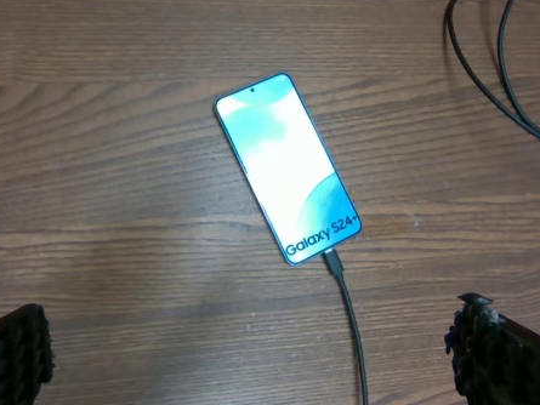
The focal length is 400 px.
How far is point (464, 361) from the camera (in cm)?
9.2
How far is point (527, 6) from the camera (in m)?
0.411
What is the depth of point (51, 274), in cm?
31.3
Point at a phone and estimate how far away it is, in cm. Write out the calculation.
Pixel: (278, 144)
Endpoints: (250, 87), (327, 249)
Apparent size = sqrt((327 - 250)^2 + (249 - 87)^2) = 179 px
True size ≈ 15.6 cm
Depth = focal length * true size / apparent size = 400 * 15.6 / 179 = 34.9 cm
